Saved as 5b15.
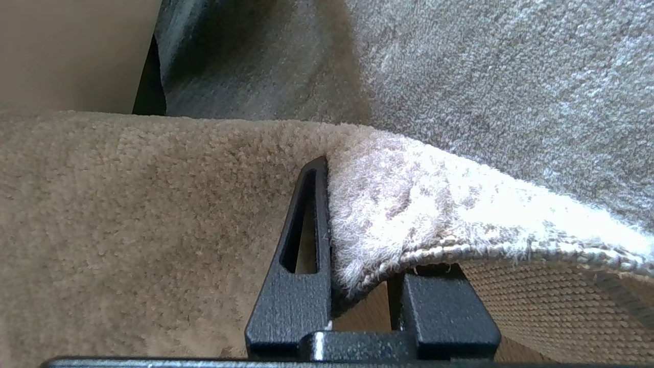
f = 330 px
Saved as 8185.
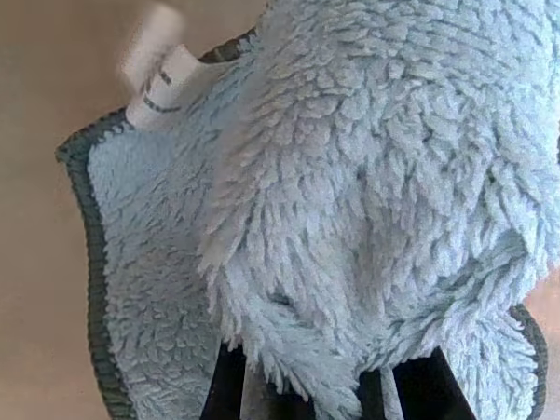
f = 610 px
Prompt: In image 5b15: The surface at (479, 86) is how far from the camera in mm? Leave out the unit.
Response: 231

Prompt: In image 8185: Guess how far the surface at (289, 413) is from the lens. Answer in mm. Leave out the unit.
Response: 89

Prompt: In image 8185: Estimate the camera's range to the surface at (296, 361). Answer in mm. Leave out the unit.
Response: 90

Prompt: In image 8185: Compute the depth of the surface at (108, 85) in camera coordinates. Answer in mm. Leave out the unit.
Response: 252

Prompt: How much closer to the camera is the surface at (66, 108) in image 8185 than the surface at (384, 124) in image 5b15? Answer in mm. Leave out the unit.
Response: 49

